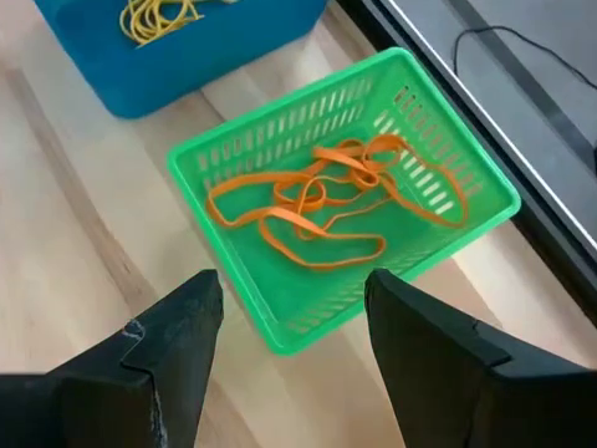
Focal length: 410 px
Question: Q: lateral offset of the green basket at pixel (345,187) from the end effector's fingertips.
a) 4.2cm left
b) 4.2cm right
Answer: b) 4.2cm right

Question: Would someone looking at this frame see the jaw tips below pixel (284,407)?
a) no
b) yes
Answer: a) no

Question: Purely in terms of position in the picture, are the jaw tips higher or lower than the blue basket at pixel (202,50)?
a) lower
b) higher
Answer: a) lower

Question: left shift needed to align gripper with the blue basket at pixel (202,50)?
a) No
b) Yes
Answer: b) Yes

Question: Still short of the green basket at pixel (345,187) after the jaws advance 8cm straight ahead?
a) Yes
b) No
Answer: a) Yes

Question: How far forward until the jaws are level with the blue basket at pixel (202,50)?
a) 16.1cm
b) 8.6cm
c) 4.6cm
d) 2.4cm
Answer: a) 16.1cm

